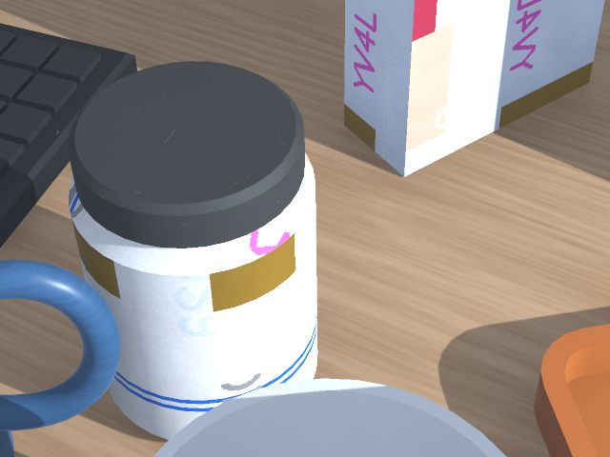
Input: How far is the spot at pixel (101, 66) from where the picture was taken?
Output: roughly 18.1 in
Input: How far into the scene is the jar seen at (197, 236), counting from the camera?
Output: roughly 11.3 in
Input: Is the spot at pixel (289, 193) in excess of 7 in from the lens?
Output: yes
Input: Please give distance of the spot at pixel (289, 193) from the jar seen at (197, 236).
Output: roughly 1.0 in
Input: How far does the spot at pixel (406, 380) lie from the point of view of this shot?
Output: roughly 14.4 in
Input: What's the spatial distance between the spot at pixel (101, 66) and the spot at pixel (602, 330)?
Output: roughly 8.5 in
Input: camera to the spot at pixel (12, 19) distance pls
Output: roughly 19.9 in
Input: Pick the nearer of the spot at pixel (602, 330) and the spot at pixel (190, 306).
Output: the spot at pixel (190, 306)
